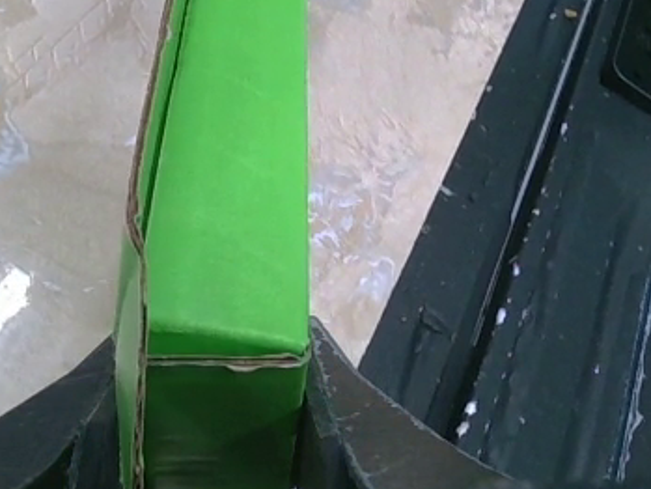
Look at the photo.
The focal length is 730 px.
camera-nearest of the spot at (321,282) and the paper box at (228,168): paper box at (228,168)
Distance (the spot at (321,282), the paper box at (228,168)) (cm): 15.8
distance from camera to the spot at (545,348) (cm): 29.0
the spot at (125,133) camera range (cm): 25.6
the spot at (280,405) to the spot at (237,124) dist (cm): 4.5
